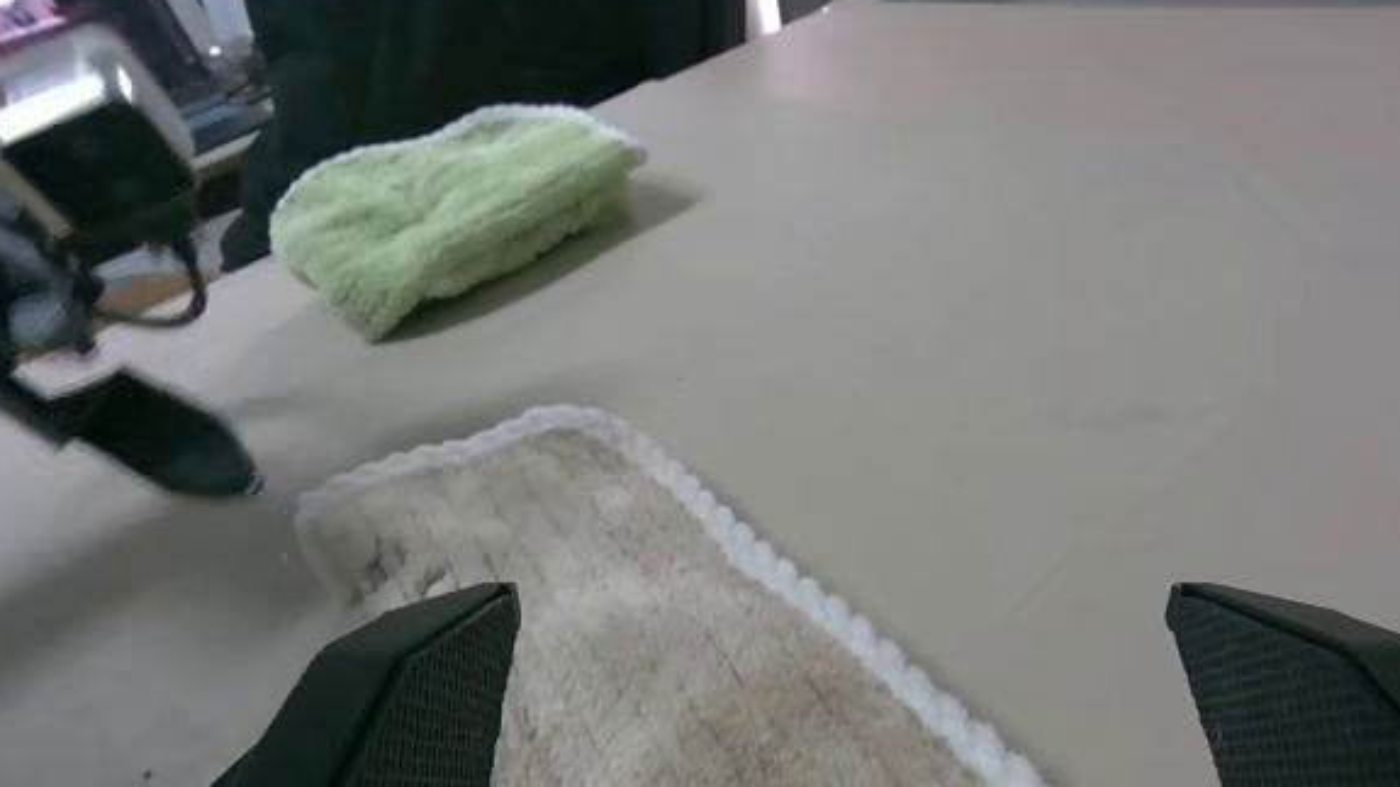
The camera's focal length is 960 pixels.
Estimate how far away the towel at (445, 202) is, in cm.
46.3
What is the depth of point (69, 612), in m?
0.293
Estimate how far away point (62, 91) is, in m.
0.258
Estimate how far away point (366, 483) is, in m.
0.309
